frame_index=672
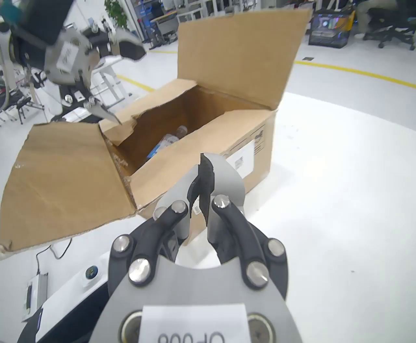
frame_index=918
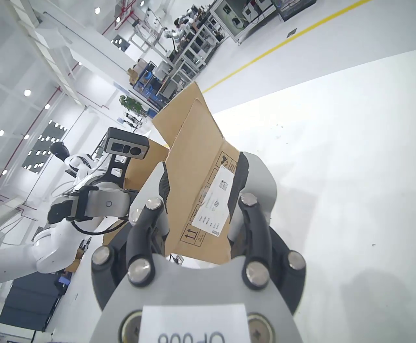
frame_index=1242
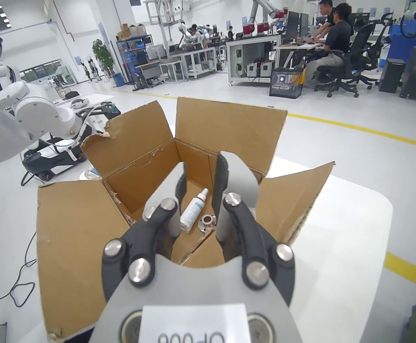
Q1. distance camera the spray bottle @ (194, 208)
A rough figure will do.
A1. 42 centimeters

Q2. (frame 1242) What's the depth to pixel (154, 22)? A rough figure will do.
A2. 505 centimeters

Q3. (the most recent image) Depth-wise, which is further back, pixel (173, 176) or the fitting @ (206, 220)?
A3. the fitting @ (206, 220)

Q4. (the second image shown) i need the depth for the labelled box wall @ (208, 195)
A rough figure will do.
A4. 28 centimeters

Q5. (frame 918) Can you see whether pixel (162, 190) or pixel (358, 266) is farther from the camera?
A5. pixel (358, 266)

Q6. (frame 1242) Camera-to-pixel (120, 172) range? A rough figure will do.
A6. 41 centimeters

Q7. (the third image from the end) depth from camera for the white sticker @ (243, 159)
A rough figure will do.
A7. 24 centimeters

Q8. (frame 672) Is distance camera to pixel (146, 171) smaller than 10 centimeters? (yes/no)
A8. no

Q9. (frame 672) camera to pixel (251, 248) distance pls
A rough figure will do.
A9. 6 centimeters

